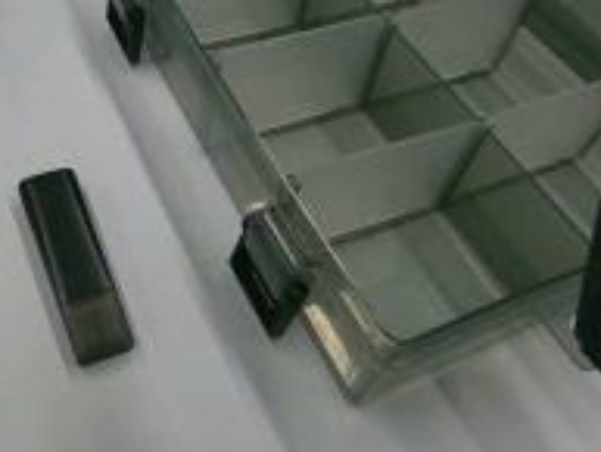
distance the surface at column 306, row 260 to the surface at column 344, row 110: 9.3 cm.
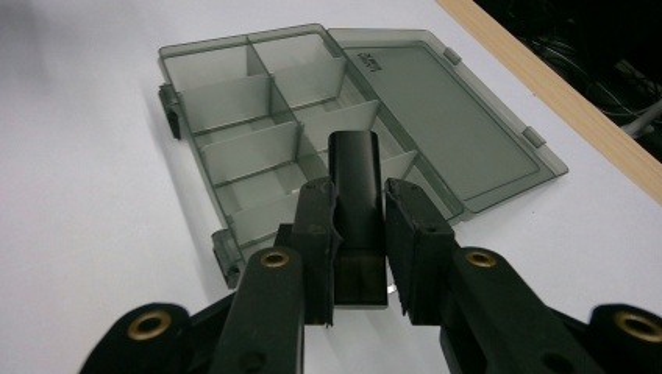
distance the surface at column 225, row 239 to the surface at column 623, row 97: 184.5 cm.
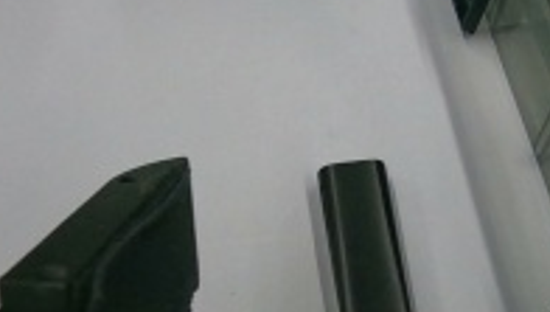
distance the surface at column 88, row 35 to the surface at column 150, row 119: 4.0 cm.
